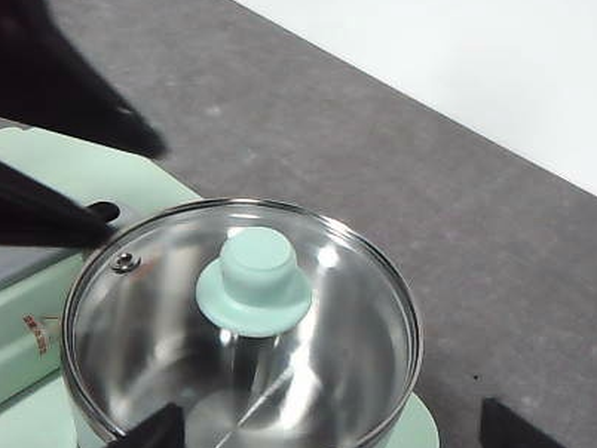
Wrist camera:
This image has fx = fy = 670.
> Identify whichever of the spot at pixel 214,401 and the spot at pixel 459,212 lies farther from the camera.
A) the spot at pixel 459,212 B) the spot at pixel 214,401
A)
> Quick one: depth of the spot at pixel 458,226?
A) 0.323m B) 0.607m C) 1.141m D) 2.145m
B)
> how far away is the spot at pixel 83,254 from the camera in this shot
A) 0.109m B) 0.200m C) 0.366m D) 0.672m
C)
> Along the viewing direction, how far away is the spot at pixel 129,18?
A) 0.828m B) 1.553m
A)
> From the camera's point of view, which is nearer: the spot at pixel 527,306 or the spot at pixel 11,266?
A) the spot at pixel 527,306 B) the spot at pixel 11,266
B)
